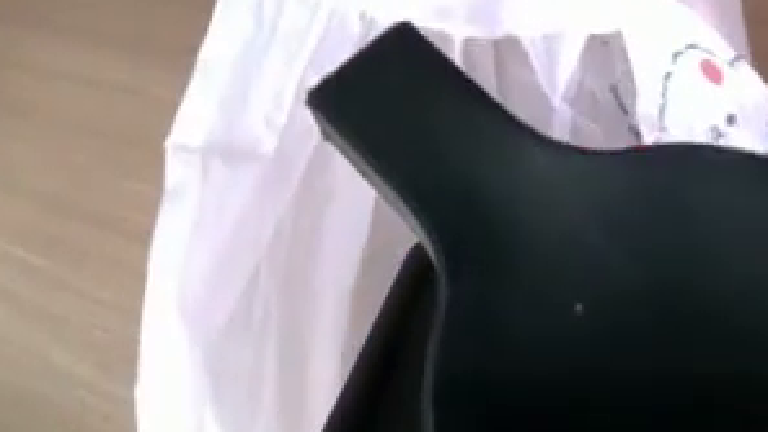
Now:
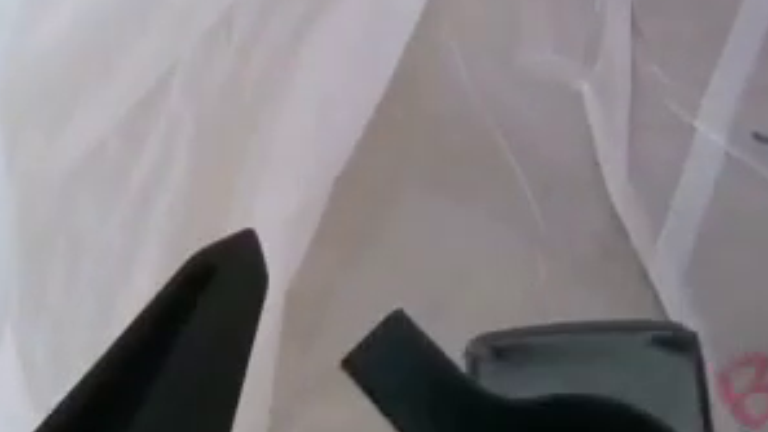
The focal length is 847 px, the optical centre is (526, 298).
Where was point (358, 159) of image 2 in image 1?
[365, 274]
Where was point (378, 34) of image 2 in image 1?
[361, 204]
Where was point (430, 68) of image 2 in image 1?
[393, 213]
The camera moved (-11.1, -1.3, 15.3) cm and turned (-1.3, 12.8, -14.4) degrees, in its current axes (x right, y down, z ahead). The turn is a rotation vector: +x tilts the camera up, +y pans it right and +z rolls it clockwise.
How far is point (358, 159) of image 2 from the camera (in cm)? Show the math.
In image 1: (365, 274)
Lens distortion: small
With the camera's turn undone = (365, 274) rotated by (1.3, -12.8, 14.4) degrees = (173, 186)
Parallax in x = 173 − 358 = -185 px
Pixels from centre = 173 − 526 = -353 px
Depth = (focal length × move right − pixels from centre × move ahead) / parallax = (847 × (-11.1) − (-353) × 15.3) / (-185) = (-9401.7 − (-5400.9)) / (-185) = -4000.8 / (-185) = 21.6 cm
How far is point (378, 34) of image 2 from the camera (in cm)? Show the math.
In image 1: (361, 204)
Lens distortion: small
With the camera's turn undone = (361, 204) rotated by (1.3, -12.8, 14.4) degrees = (188, 112)
Parallax in x = 188 − 378 = -190 px
Pixels from centre = 188 − 526 = -338 px
Depth = (focal length × move right − pixels from centre × move ahead) / parallax = (847 × (-11.1) − (-338) × 15.3) / (-190) = (-9401.7 − (-5171.4)) / (-190) = -4230.3 / (-190) = 22.3 cm
